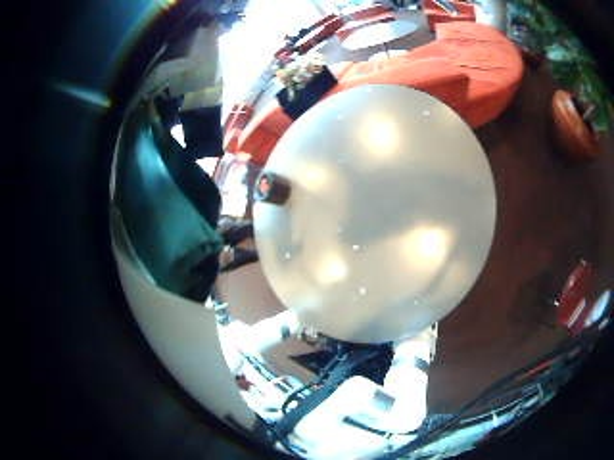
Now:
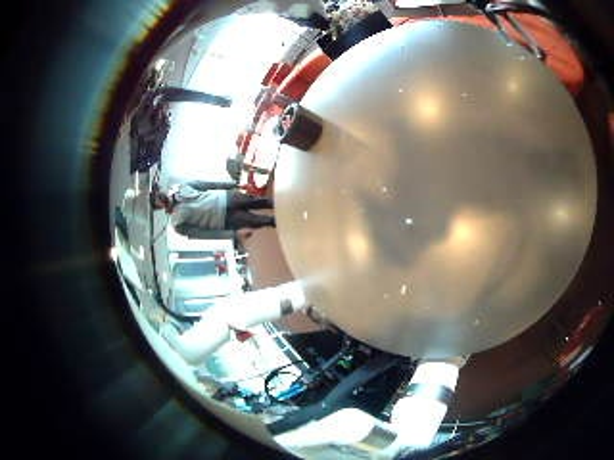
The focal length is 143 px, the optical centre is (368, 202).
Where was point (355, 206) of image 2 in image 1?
[323, 241]
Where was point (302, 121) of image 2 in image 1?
[275, 184]
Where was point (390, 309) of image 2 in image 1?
[360, 306]
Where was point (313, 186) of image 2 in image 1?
[290, 232]
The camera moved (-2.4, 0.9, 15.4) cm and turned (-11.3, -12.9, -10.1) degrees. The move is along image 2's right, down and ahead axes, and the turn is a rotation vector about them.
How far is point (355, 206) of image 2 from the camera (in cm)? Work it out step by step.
Same point in image 1: (323, 241)
Lens distortion: small
Without the rotation = (323, 241) rotated by (11.3, 12.9, 10.1) degrees = (354, 206)
Disparity in x = 354 − 355 = -1 px, too small to triangulate
Estimated depth ≈ 28.3 cm
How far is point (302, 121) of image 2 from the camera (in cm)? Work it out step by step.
Same point in image 1: (275, 184)
Lens distortion: too large to triangulate
Estimated depth ≈ 31.3 cm
